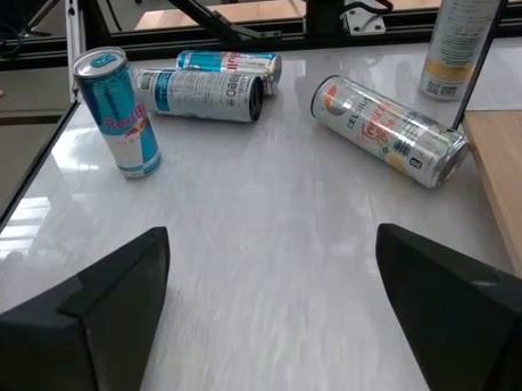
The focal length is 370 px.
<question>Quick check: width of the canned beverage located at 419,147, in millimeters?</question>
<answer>55</answer>
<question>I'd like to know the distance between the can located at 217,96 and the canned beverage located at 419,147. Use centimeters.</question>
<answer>22</answer>
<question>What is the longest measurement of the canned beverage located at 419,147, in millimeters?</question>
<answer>157</answer>
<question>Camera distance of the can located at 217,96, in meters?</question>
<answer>0.43</answer>
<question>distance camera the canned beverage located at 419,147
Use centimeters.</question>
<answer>33</answer>
